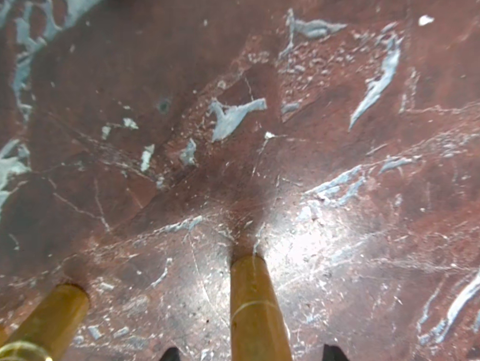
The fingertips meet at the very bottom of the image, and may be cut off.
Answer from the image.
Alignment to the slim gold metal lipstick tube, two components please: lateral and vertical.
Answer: Right 3 millimetres, up 5 millimetres
